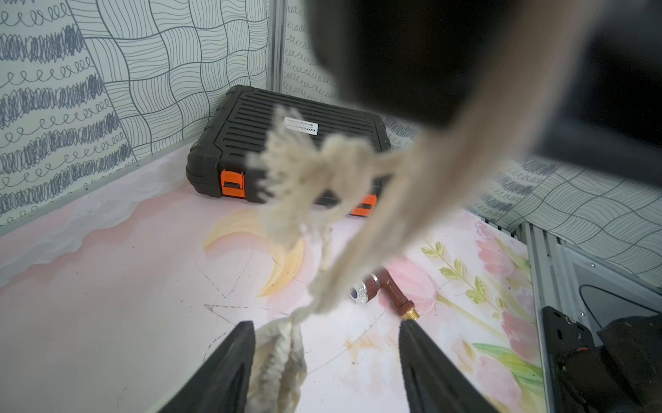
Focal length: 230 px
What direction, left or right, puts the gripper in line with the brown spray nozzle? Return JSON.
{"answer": "right"}
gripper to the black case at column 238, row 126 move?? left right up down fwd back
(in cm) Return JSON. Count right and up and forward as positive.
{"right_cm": -16.2, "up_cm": 1.0, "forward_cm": 37.5}
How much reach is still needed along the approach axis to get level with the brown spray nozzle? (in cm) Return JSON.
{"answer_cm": 17.2}
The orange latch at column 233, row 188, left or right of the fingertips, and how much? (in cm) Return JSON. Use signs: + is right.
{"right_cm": -15.4}
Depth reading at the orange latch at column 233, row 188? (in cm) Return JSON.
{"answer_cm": 38.4}
